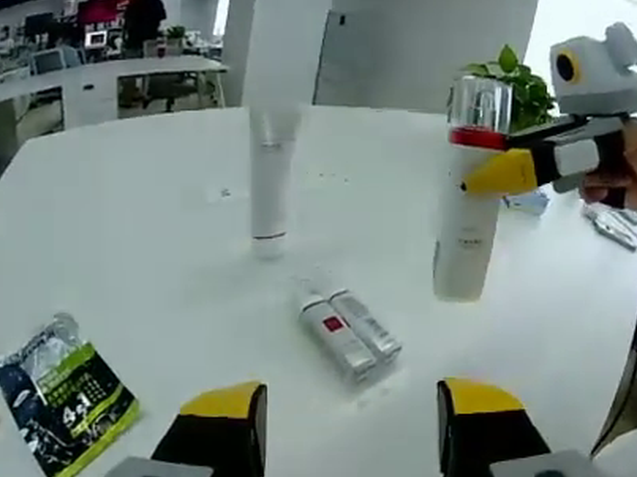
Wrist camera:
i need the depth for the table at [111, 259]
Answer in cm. Roughly 35.7 centimeters.
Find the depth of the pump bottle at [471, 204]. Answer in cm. Close to 20.5 centimeters.
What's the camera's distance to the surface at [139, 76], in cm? Somewhere near 182.3 centimeters.
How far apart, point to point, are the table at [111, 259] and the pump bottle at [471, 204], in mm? Just about 394 millimeters.
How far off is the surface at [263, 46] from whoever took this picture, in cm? That's 233.4 centimeters.
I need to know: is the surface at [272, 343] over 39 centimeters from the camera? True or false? False
